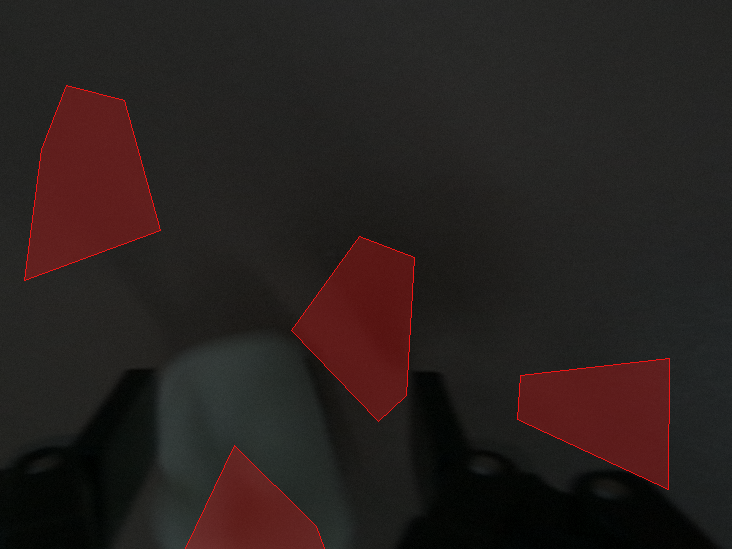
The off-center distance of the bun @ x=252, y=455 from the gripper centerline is 0.007 m left.
